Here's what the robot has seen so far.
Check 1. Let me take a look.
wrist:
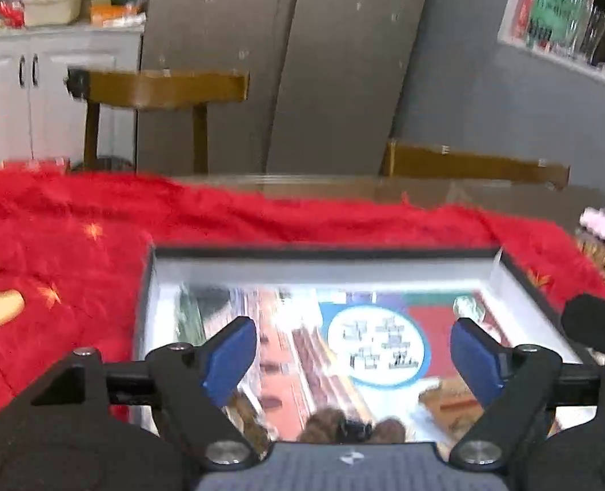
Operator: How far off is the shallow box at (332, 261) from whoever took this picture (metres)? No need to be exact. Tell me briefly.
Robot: 0.35 m, roughly.
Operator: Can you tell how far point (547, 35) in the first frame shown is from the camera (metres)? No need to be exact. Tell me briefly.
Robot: 0.97 m, roughly.
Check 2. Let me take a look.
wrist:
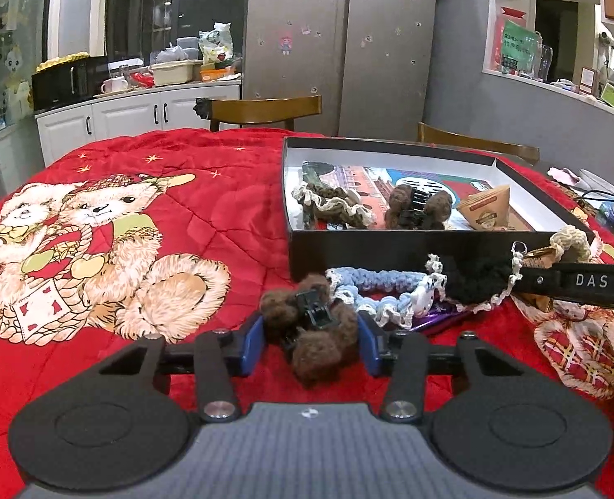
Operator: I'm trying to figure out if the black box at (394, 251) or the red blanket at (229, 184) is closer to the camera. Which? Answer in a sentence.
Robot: It's the black box.
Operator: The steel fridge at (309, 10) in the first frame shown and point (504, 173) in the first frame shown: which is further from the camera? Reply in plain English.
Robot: The steel fridge at (309, 10) in the first frame shown, by depth.
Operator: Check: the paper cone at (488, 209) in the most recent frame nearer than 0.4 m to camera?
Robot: Yes.
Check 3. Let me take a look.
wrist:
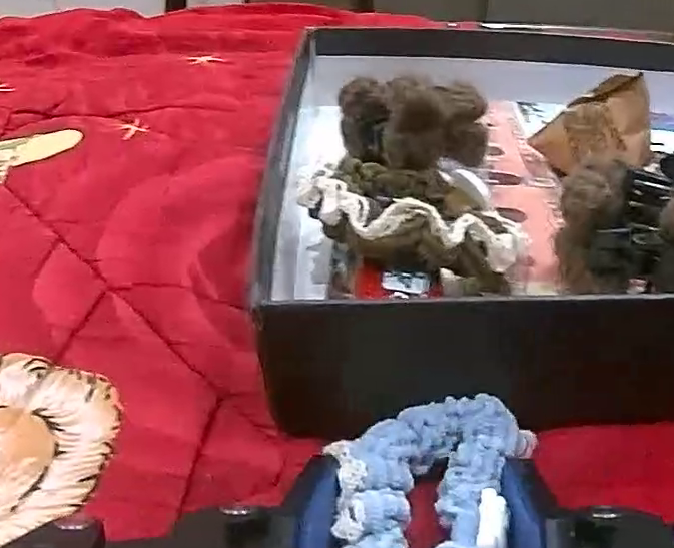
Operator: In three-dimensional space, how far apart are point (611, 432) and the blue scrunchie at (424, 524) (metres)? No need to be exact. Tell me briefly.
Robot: Roughly 0.06 m.
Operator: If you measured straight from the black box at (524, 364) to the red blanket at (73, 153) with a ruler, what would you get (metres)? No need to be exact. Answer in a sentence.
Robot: The distance is about 0.25 m.
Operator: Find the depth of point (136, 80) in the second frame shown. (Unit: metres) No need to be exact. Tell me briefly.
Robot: Somewhere near 1.48 m.
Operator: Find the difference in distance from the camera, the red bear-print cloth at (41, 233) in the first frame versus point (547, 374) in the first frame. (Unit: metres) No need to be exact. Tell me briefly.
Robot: Close to 0.27 m.
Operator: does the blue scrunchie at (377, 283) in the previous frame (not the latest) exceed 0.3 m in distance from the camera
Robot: No.
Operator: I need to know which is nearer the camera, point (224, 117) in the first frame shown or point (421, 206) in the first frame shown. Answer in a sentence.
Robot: Point (421, 206) in the first frame shown is in front.
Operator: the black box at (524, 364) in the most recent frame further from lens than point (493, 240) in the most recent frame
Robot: No.
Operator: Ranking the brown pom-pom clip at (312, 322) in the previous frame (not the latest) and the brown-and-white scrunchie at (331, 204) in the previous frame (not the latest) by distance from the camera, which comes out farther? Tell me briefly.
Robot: Farther: the brown-and-white scrunchie
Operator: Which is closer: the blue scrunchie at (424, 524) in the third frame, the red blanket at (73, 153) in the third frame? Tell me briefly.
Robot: the blue scrunchie
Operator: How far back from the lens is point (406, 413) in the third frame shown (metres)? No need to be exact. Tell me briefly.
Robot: Around 0.17 m.
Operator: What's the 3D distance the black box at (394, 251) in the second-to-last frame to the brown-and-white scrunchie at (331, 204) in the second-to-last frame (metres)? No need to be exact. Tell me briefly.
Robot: About 0.06 m.
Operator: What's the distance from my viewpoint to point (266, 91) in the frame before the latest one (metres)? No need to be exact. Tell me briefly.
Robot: Depth: 1.26 m.
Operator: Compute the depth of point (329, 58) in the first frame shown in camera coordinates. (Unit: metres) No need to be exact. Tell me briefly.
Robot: Looks like 1.34 m.
